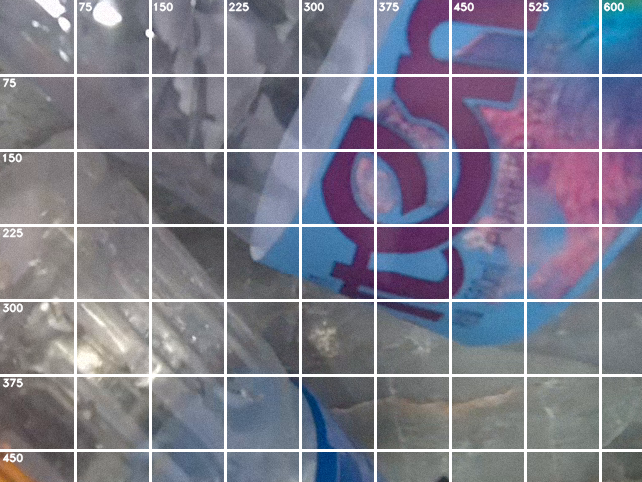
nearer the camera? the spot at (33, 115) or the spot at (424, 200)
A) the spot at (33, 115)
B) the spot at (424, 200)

B) the spot at (424, 200)

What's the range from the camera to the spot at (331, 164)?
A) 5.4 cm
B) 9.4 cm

B) 9.4 cm

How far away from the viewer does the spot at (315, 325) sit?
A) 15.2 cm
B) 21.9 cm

A) 15.2 cm

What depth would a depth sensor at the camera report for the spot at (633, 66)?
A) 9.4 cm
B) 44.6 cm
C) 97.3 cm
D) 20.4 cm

A) 9.4 cm

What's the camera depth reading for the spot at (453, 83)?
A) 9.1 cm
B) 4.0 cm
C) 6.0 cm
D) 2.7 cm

A) 9.1 cm

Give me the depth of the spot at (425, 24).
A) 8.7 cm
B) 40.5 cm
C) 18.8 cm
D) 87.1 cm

A) 8.7 cm

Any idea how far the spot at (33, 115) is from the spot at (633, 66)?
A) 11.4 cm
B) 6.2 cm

A) 11.4 cm

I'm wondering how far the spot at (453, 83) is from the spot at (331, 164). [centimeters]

2.1 cm

